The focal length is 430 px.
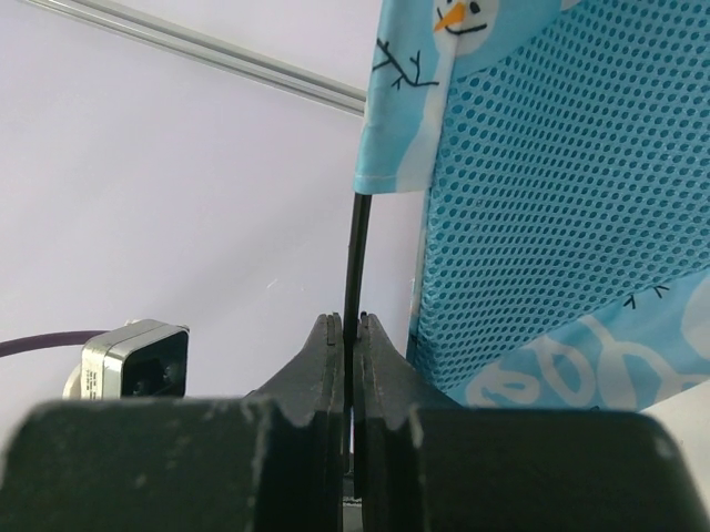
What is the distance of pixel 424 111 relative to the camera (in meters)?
0.111

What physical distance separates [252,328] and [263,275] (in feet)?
0.262

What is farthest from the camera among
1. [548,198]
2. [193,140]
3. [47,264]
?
[193,140]

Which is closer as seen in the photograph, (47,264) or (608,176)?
(608,176)

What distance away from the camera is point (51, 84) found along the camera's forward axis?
57.6 centimetres

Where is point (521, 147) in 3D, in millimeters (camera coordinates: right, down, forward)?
(52, -39, 135)

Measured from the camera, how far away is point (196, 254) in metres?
0.615

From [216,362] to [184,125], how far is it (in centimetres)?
34.7

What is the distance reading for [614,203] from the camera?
159mm

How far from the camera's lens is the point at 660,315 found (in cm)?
17.0

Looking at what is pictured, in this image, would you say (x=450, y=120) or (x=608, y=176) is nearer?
(x=450, y=120)

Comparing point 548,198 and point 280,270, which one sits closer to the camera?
point 548,198

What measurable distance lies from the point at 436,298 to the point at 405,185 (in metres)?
0.043

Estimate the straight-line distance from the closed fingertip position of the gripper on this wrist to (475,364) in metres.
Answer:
0.051

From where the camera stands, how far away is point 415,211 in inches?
29.58

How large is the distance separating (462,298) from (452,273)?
0.038 feet

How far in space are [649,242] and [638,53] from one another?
69mm

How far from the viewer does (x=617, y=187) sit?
0.522ft

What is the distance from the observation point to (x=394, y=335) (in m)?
0.710

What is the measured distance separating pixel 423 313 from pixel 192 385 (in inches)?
20.82

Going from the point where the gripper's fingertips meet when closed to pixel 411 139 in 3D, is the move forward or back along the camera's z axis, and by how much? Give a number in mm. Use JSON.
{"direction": "back", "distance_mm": 36}

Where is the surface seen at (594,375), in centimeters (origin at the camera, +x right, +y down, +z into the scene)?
(9.2, 4.0, 16.7)

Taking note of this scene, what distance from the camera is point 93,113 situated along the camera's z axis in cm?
58.9

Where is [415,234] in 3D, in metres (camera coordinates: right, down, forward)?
(0.101, -0.065, 0.746)

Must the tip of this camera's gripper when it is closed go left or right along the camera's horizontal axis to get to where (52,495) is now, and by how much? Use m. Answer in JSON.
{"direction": "left", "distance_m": 0.020}

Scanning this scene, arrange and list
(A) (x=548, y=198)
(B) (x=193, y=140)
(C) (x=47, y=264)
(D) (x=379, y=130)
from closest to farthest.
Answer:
(D) (x=379, y=130), (A) (x=548, y=198), (C) (x=47, y=264), (B) (x=193, y=140)

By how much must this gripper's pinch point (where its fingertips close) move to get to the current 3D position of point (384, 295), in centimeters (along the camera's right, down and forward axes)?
(4.7, 2.1, 56.2)
